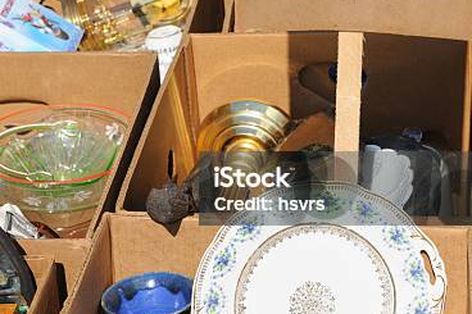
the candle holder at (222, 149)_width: 0.10 m
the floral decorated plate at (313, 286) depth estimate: 1.76 m
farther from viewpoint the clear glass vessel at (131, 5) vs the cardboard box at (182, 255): the clear glass vessel
